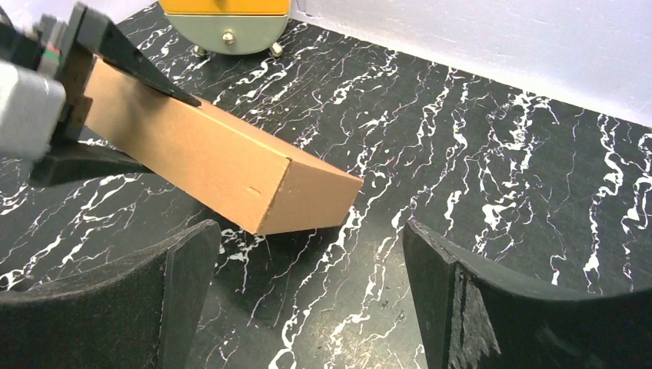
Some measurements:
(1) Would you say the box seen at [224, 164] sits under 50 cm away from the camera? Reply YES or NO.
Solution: YES
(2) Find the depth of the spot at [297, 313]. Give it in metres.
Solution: 0.379 m
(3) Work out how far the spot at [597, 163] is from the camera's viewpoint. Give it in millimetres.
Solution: 495 mm
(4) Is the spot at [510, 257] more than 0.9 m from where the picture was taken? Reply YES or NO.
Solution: NO
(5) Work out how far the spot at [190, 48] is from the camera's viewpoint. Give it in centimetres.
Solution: 68.8 cm
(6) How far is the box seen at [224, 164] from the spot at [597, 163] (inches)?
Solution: 21.3 in
